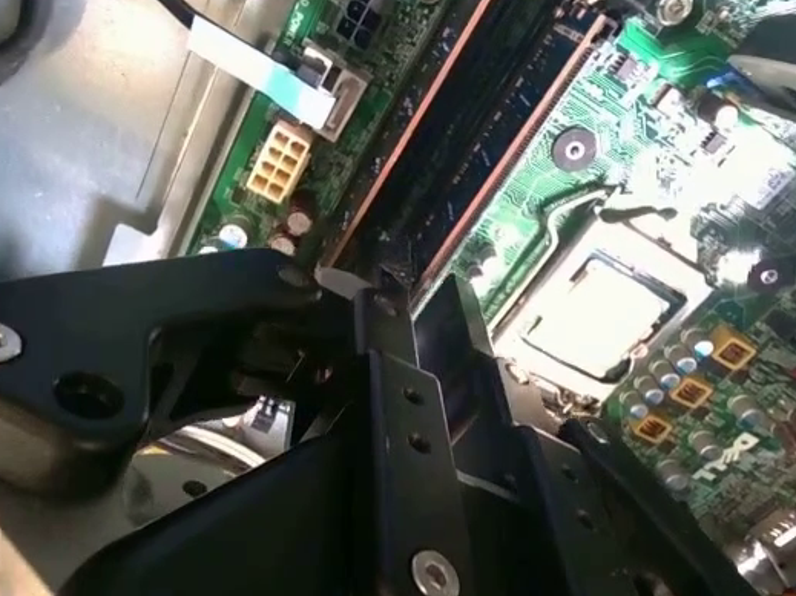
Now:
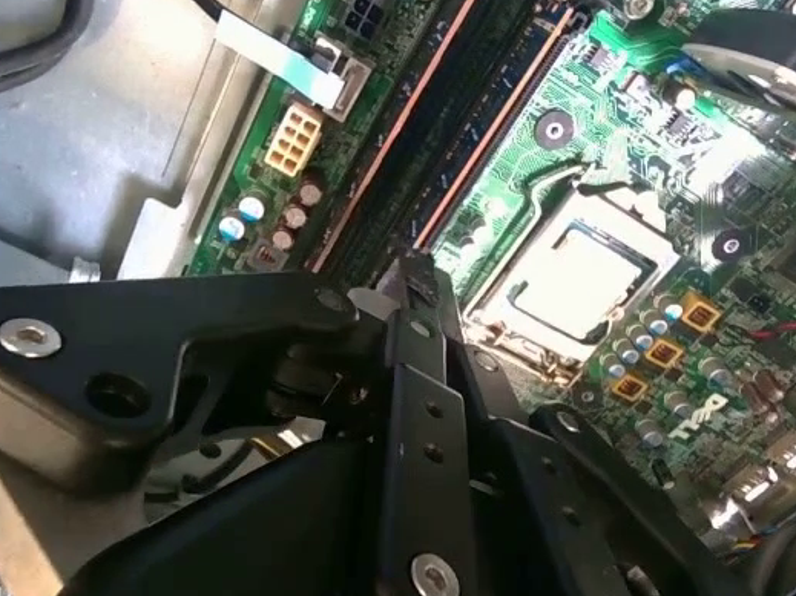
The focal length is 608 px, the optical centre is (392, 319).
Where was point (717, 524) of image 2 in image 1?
[743, 571]
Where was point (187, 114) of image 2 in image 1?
[162, 130]
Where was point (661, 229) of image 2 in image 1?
[692, 258]
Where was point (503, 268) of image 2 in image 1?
[515, 302]
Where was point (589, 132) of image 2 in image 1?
[614, 152]
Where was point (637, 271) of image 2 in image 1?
[664, 305]
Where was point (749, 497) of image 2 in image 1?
[779, 541]
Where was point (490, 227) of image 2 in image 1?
[500, 257]
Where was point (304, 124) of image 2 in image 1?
[291, 145]
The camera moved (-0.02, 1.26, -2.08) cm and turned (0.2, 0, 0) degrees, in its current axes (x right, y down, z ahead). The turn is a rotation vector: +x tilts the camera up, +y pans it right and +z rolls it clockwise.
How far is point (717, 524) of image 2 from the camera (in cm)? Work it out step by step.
In image 1: (743, 571)
Lens distortion: small
Without the rotation = (743, 571) rotated by (-0.2, 0, 0) degrees = (744, 573)
Shift in y = 573 - 524 = 49 px
Pixels from centre = 573 - 319 = 254 px
Depth = (focal length * move down - pixels from centre * move ahead) / shift = (608 * 1.26 - 254 * (-2.08)) / 49 = (766.08 - (-528.32)) / 49 = 1294.4 / 49 = 26.4 cm
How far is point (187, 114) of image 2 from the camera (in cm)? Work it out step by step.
In image 1: (162, 130)
Lens distortion: small
Without the rotation = (162, 130) rotated by (-0.2, 0, 0) degrees = (162, 132)
Shift in x = 162 - 187 = -25 px
Pixels from centre = 162 - 392 = -230 px
Depth = (focal length * move right - pixels from centre * move ahead) / shift = (608 * (-0.02) - (-230) * (-2.08)) / (-25) = (-12.16 - 478.4) / (-25) = -490.56 / (-25) = 19.6 cm
